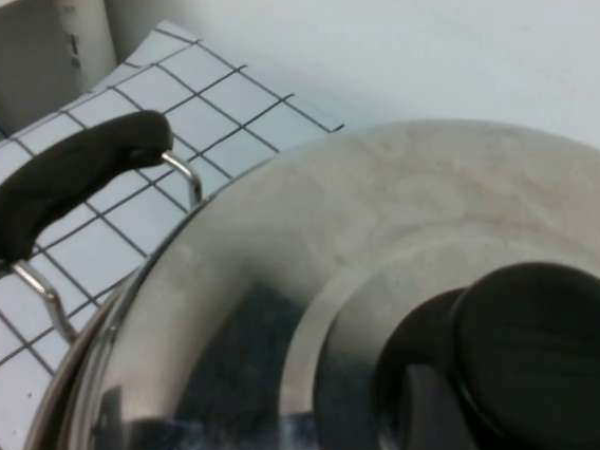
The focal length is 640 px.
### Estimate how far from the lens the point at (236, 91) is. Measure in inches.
Roughly 20.8 inches.

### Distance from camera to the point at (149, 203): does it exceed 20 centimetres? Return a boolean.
True

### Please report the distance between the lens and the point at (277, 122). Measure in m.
Roughly 0.507 metres.

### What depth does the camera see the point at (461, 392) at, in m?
Roughly 0.113 metres.

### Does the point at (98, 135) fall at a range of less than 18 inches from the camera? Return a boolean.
True

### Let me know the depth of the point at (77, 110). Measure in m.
Roughly 0.506 metres.

